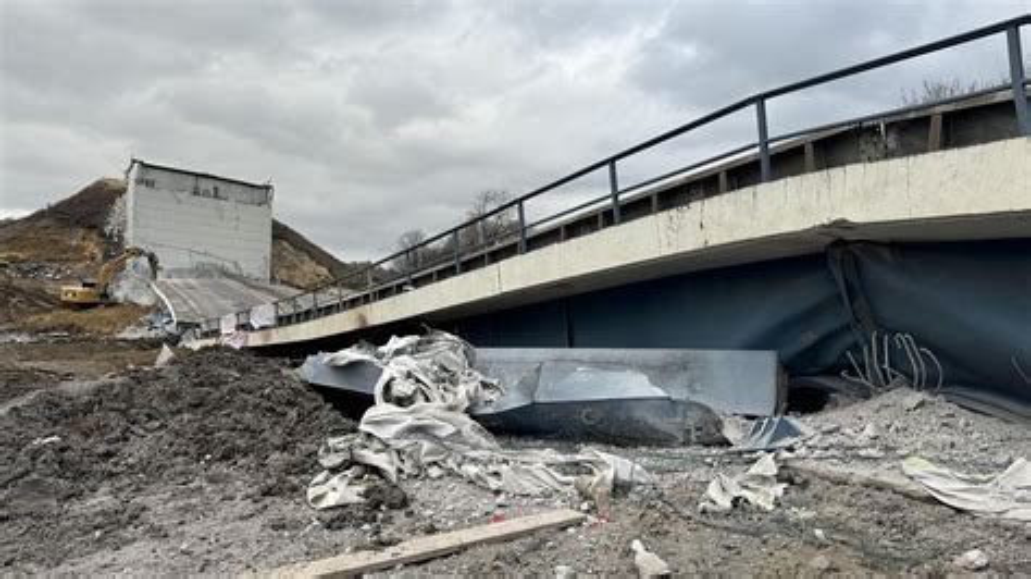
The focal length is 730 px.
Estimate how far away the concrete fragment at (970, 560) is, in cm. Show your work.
Edge pixels: (952, 562), (989, 557)
Actual span ≈ 19.3 cm
Span in pixels = √((989 − 952)² + (562 − 557)²) = 37 px
Depth = focal length × actual span ÷ span in pixels = 730 × 19.3 ÷ 37 = 380.8 cm
